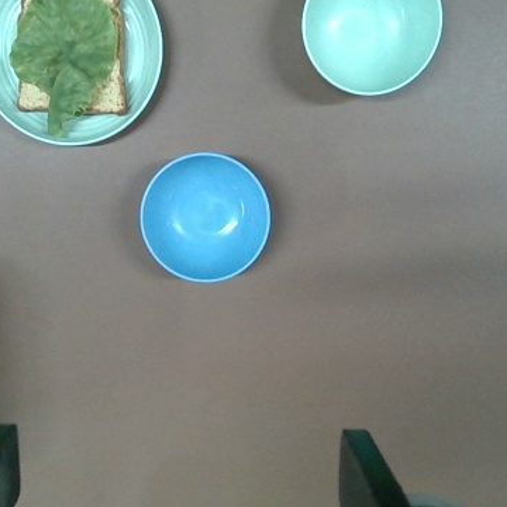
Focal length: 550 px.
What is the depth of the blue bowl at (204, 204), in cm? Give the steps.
Physical size ≈ 13.7 cm
Edge pixels: (205, 152), (205, 282)
Size in pixels = 282 − 152 = 130 px
Distance from the camera = focal length × physical size / size in pixels = 550 × 13.7 / 130 = 58.0 cm
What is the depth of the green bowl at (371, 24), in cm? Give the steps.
Physical size ≈ 13.4 cm
Edge pixels: (302, 21), (441, 21)
Size in pixels = 441 − 302 = 139 px
Distance from the camera = focal length × physical size / size in pixels = 550 × 13.4 / 139 = 53.0 cm
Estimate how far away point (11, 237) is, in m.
0.627
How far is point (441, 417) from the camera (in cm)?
66.3
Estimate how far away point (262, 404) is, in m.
0.664
